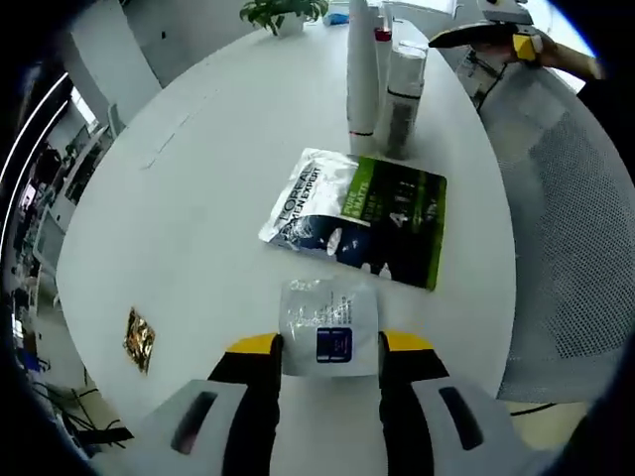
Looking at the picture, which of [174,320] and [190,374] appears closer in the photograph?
[190,374]

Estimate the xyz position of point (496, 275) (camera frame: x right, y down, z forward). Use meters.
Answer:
(0.167, 0.036, 0.146)

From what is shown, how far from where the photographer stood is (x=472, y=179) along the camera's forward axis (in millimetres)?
188

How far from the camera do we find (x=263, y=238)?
0.609ft

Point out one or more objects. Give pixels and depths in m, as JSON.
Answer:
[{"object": "upright bottles", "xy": [382, 74], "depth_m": 0.128}]

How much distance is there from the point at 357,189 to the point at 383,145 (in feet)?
0.198

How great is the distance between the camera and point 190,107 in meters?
0.367

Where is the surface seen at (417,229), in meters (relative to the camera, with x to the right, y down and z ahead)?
(0.085, -0.007, 0.172)

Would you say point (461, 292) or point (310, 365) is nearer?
point (310, 365)

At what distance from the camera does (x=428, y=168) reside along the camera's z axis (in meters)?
0.200

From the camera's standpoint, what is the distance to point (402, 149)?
19.4 centimetres

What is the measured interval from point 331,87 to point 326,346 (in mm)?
368

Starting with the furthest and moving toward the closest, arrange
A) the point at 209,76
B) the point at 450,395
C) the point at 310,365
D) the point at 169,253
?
the point at 209,76, the point at 169,253, the point at 310,365, the point at 450,395

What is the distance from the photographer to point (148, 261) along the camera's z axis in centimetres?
19.9

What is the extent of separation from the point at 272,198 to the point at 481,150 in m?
0.280

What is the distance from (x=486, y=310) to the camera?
0.445 feet

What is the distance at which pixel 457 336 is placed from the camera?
5.23 inches

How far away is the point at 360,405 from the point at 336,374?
5.6cm
